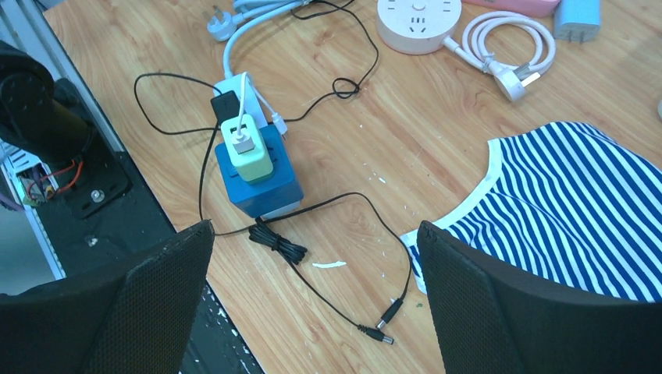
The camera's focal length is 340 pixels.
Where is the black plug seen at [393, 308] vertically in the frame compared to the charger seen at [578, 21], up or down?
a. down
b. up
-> a
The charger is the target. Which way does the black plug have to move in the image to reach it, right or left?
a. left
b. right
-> b
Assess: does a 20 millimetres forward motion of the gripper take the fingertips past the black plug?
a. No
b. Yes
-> a
